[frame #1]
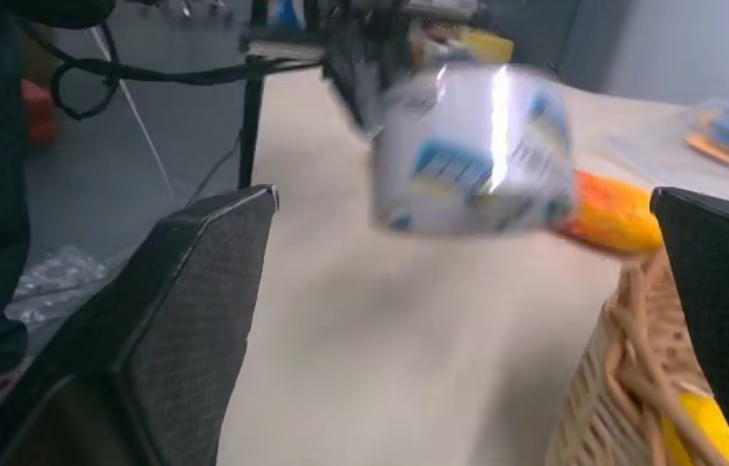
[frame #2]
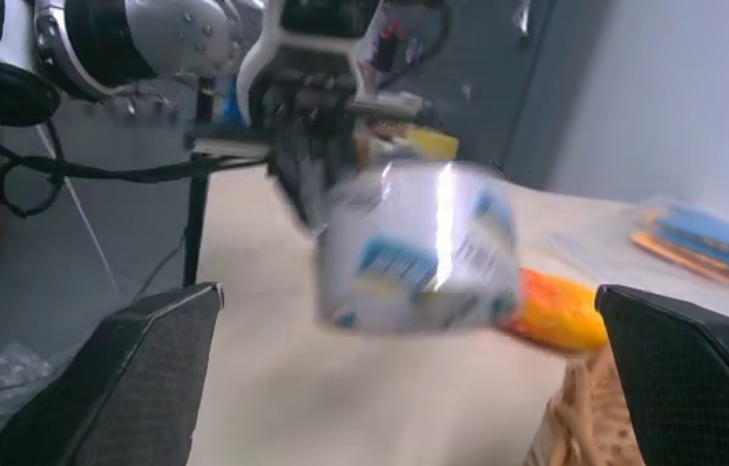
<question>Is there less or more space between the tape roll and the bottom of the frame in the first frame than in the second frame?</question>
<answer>more</answer>
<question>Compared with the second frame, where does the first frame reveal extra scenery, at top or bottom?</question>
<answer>bottom</answer>
